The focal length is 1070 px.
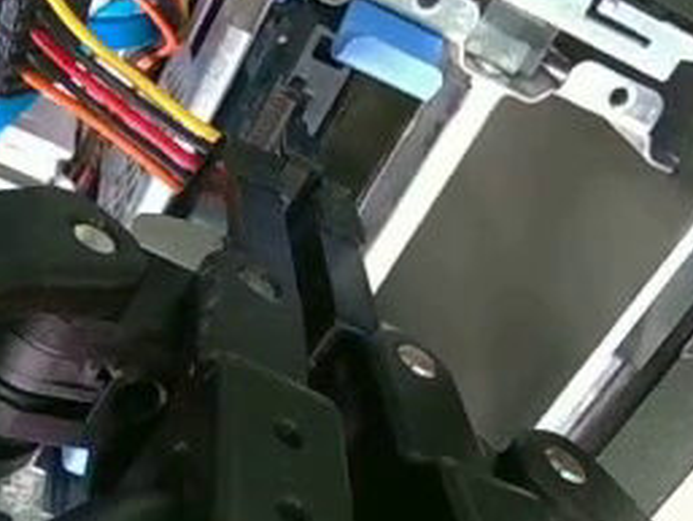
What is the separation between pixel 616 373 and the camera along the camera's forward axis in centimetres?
19.1

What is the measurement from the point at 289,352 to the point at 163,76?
0.126 meters

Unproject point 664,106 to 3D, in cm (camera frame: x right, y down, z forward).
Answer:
(5.0, -2.4, 17.7)

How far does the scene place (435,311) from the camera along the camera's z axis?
294mm

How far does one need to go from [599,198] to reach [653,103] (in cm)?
5.6

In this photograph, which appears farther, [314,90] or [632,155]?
[632,155]

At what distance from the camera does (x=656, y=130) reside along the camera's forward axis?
179mm

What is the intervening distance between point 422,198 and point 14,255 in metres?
0.096

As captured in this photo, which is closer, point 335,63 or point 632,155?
point 335,63

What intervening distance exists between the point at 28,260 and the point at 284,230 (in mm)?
50

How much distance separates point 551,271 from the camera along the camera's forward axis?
0.242 meters

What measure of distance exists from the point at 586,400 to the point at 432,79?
0.217 ft

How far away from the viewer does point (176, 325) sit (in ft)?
0.384

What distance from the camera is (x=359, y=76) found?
0.172 metres

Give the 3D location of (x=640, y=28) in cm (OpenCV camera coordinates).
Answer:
(4.2, -3.3, 16.0)

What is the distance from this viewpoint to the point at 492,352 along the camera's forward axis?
0.838 ft

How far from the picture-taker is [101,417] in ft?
0.369

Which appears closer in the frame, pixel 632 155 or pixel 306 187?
pixel 306 187

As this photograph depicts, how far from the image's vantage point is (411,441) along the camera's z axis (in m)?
0.114

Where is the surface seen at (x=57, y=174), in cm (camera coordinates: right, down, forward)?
(-8.7, -2.6, 31.4)
